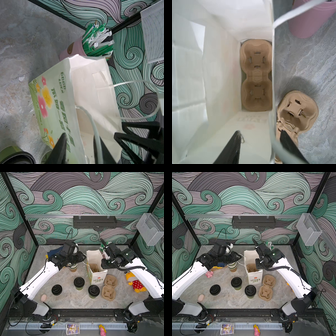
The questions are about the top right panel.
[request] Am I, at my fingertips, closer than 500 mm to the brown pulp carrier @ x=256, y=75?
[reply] Yes
